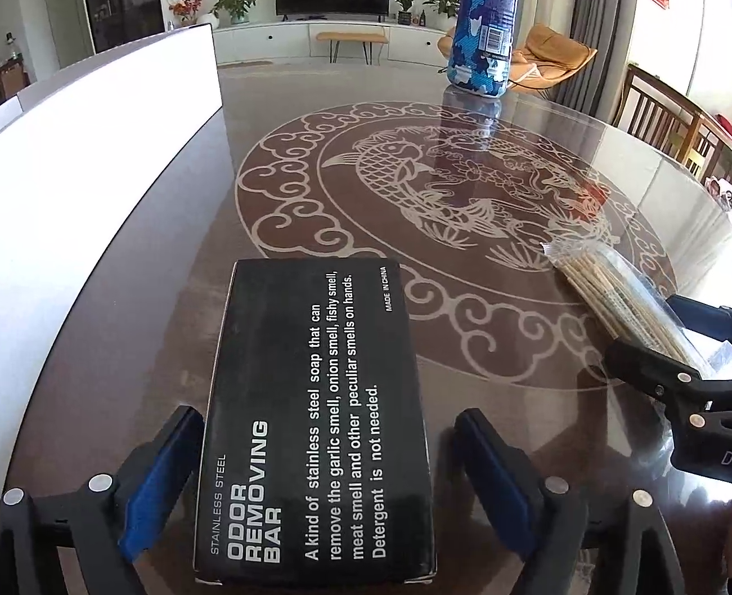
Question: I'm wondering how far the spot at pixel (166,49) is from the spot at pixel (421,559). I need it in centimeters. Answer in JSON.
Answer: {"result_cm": 32.6}

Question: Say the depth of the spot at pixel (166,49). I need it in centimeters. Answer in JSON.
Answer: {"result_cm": 18.4}

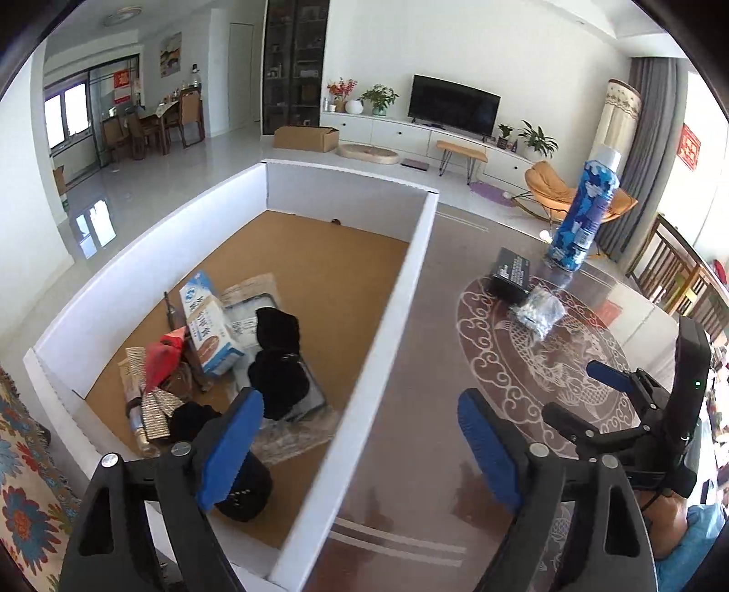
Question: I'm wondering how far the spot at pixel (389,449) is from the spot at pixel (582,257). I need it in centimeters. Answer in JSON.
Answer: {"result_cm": 55.3}

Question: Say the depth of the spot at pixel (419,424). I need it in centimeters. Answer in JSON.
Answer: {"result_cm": 24.8}

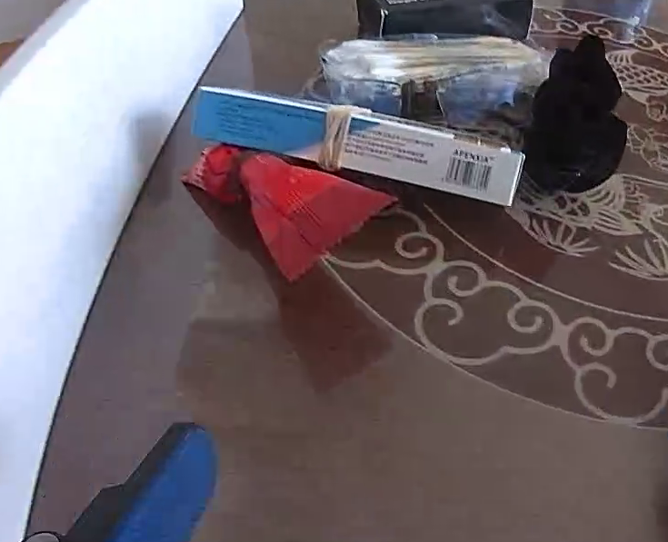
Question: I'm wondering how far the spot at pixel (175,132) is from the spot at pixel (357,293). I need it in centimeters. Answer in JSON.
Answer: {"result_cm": 15.1}

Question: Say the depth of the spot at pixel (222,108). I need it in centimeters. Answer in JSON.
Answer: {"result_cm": 23.4}

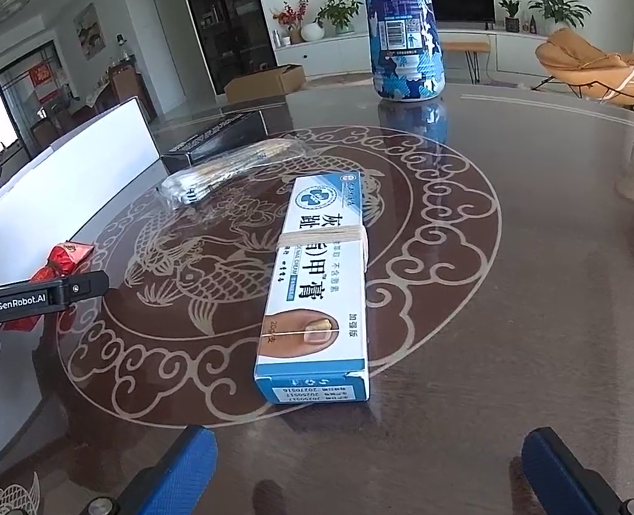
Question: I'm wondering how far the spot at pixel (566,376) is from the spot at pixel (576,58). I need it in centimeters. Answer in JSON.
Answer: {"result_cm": 202.9}

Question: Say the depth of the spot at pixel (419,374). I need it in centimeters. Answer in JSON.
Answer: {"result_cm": 13.5}

